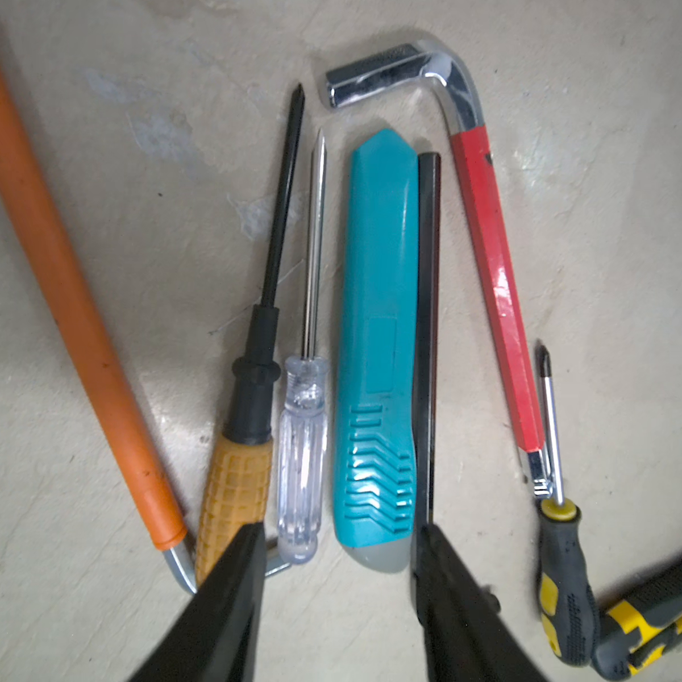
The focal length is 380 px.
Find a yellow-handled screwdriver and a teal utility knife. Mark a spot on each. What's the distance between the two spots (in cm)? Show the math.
Yellow-handled screwdriver: pixel (237, 489), depth ≈ 12.4 cm
Teal utility knife: pixel (373, 453), depth ≈ 14.1 cm
Offset across the image ≈ 4.6 cm
Depth offset = 14.1 - 12.4 = 1.7 cm
Distance = √(offset across the image² + depth offset²) = √(4.6² + 1.7²) = 4.9 cm
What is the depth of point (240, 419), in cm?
12.5
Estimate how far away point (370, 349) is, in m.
0.134
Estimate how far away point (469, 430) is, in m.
0.168
